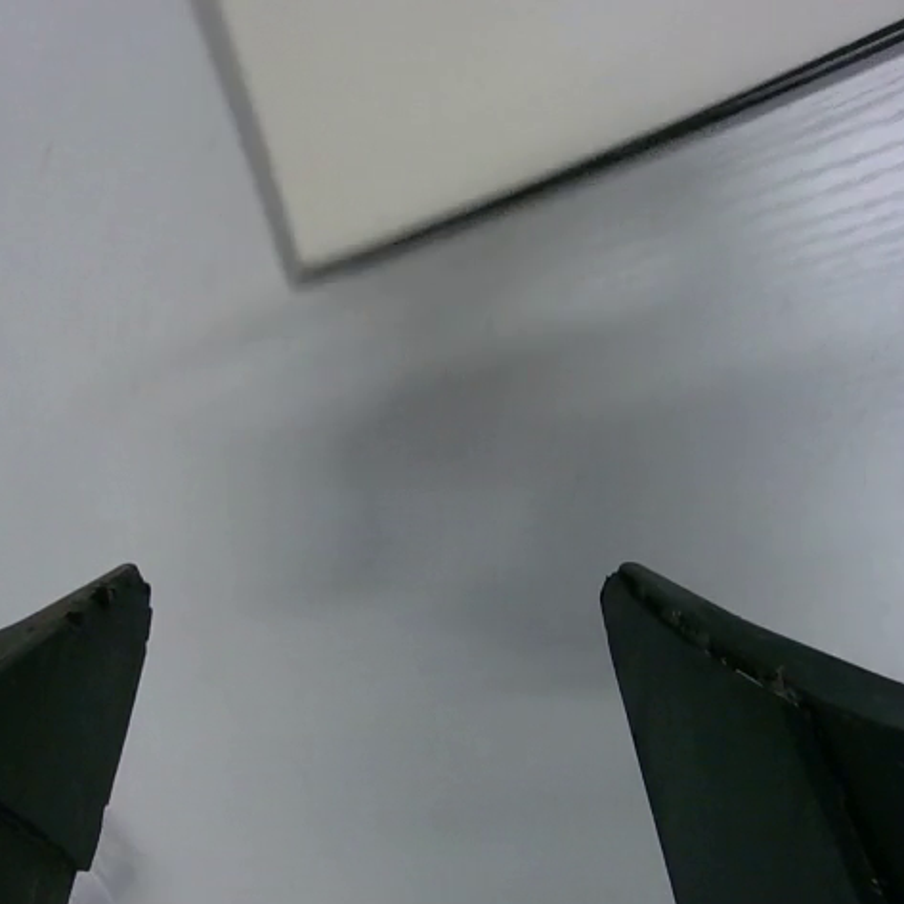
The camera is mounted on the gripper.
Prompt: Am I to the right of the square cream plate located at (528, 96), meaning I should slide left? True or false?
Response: False.

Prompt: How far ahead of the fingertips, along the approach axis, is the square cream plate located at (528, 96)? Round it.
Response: 11 centimeters.

